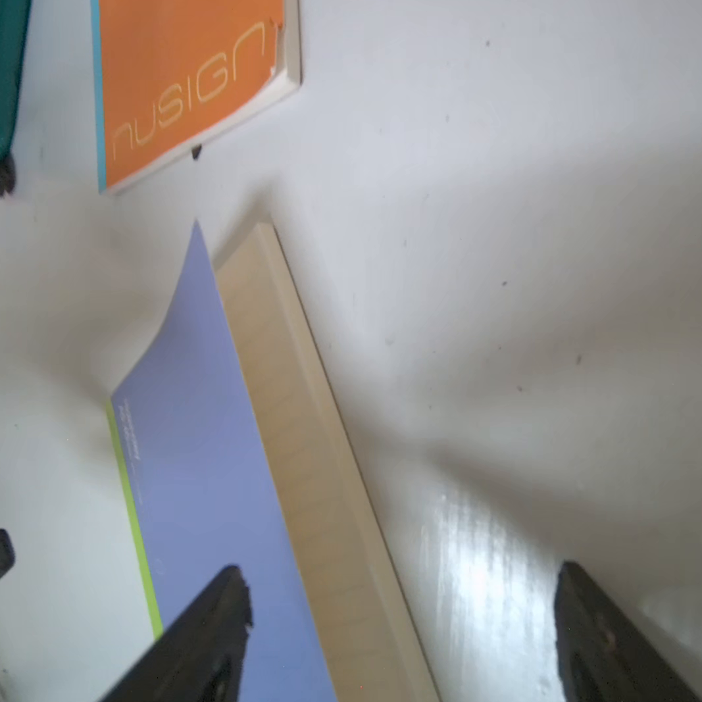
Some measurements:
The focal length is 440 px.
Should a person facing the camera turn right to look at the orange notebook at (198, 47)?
yes

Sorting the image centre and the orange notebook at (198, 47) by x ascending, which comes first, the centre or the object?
the object

